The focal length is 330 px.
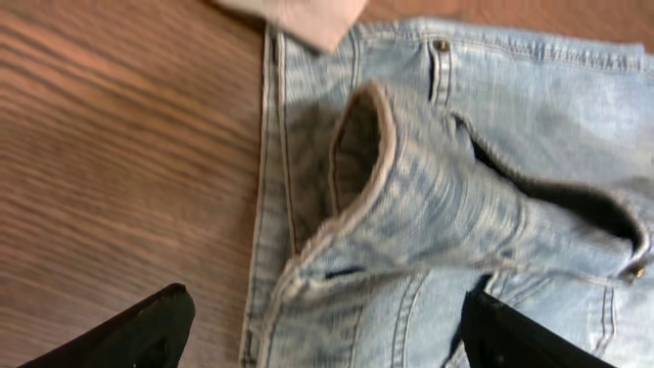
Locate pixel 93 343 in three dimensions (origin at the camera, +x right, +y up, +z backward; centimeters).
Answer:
(-4.3, -2.9, -6.0)

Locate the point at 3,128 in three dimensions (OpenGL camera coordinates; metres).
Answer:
(-0.136, 0.024, -0.138)

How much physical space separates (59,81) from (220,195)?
8.4cm

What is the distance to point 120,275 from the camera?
15.3 cm

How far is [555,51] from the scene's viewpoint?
0.726ft

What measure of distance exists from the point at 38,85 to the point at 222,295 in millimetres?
124

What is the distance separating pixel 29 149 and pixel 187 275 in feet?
0.284

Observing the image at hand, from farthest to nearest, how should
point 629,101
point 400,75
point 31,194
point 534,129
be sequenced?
point 629,101
point 534,129
point 400,75
point 31,194

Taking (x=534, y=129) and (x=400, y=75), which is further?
(x=534, y=129)

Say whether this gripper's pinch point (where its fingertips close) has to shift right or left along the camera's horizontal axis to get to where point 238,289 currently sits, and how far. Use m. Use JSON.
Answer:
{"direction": "left", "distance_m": 0.045}

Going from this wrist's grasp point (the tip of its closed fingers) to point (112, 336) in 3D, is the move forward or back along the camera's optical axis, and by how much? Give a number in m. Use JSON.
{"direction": "back", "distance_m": 0.032}

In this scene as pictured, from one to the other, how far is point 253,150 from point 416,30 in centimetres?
11.4

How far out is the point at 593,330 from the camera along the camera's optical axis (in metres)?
0.197

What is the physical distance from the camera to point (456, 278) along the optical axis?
160 mm

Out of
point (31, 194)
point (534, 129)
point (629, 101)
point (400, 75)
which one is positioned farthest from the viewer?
point (629, 101)

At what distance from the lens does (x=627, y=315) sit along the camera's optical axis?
0.204 meters

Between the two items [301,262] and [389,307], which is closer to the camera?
[301,262]

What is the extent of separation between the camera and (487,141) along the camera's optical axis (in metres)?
0.196

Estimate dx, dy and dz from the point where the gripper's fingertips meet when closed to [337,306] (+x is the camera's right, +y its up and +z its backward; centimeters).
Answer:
(0.5, -1.6, -4.1)

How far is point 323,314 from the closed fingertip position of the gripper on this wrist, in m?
0.046

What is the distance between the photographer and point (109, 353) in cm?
6.2

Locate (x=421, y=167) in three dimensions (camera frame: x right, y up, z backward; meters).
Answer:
(0.029, 0.006, -0.104)

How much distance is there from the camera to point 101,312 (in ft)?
0.496

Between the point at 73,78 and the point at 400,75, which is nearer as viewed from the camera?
the point at 73,78

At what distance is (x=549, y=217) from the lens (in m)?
0.144

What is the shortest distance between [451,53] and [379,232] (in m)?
0.132
